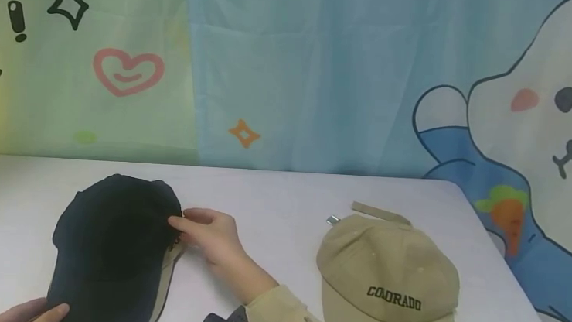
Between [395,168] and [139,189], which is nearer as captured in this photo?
[139,189]

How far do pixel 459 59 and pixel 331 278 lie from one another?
423 mm

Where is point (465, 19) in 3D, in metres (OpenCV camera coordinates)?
(0.253, -0.227, 0.587)

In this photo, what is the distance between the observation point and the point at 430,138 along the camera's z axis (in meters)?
0.79

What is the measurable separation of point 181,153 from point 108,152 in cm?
15.8

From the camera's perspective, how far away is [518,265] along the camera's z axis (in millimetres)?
718

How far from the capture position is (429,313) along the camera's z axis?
1.933ft

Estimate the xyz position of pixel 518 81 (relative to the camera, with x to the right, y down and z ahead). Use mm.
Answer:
(341, -135, 638)

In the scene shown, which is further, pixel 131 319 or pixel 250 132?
pixel 250 132

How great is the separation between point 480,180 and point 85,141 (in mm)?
742

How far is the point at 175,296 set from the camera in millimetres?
561

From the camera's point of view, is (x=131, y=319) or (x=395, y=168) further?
(x=395, y=168)

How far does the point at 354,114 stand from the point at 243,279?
0.38m

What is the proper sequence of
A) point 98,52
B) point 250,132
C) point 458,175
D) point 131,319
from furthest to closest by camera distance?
point 458,175
point 250,132
point 98,52
point 131,319

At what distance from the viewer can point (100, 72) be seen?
23.71 inches

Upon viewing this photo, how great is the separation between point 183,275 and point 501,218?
576mm

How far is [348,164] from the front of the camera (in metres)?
0.80

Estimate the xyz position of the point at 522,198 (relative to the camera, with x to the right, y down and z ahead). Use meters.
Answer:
(0.390, 0.067, 0.738)

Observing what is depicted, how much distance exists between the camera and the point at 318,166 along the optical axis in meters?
0.80

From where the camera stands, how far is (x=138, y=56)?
0.61 m

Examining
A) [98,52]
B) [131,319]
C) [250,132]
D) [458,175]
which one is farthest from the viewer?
[458,175]

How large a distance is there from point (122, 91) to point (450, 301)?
0.63 metres

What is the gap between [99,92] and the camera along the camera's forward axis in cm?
65.1
